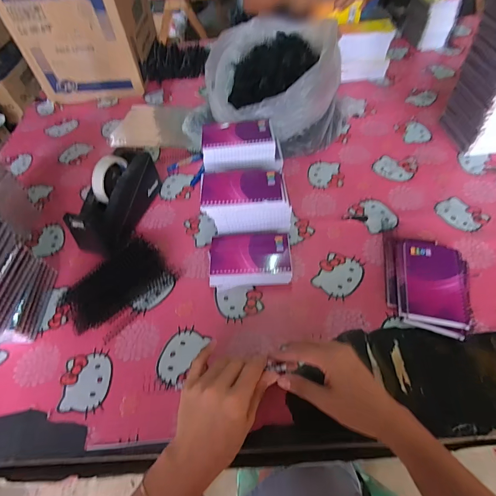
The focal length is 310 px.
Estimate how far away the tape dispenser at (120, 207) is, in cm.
58.4
